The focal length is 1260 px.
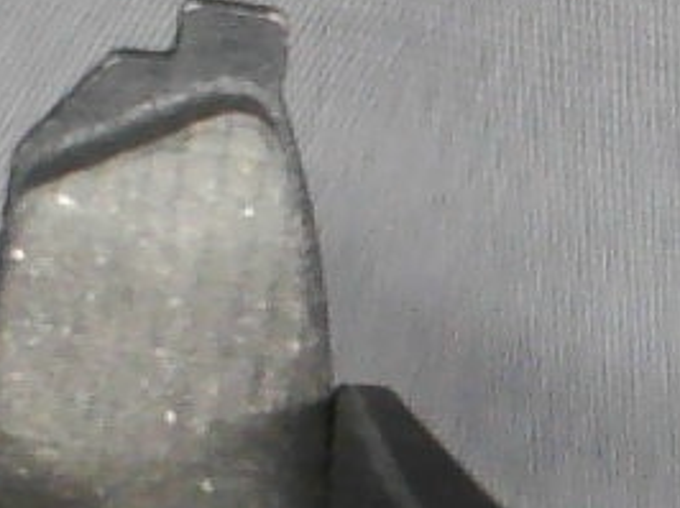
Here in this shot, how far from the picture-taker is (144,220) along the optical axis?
0.378 ft

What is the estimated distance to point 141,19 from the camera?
204mm

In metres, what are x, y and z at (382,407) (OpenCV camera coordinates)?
(0.004, 0.013, 0.114)

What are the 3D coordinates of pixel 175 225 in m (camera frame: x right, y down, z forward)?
(-0.015, -0.003, 0.116)

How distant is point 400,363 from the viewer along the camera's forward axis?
0.746 ft

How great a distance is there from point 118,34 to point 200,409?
10.4cm

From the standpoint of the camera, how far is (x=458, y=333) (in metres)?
0.23

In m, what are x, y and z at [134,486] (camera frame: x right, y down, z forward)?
(-0.019, 0.021, 0.117)

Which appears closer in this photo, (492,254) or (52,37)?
(52,37)

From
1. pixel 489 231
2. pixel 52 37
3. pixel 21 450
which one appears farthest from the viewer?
pixel 489 231

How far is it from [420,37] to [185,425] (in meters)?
0.11

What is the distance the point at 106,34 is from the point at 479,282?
0.08 metres

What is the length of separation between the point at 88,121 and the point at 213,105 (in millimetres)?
12

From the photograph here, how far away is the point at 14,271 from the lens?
4.48 inches

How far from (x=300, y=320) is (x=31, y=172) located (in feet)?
0.09

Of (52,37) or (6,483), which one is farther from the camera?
(52,37)

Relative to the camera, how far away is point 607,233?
0.23 meters

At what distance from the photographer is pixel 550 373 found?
0.763ft

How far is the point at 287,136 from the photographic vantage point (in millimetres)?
119

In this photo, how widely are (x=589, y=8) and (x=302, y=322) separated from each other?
0.12m

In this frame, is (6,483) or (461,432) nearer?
(6,483)

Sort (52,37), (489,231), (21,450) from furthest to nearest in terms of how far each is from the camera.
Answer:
(489,231) → (52,37) → (21,450)

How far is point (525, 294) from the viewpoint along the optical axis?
228 millimetres
